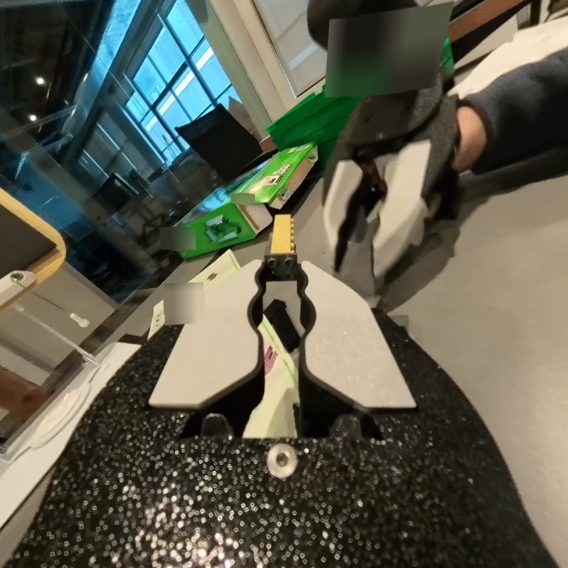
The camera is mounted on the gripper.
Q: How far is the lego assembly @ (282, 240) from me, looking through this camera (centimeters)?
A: 13.3cm
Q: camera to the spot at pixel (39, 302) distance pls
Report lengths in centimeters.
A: 283.0cm
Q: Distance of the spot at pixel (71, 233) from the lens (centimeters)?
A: 318.9cm
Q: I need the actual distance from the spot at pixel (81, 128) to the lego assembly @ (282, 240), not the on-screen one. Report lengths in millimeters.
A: 5592mm
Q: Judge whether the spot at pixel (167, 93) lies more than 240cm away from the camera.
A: yep
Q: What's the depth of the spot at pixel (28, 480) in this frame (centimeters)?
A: 27.4cm
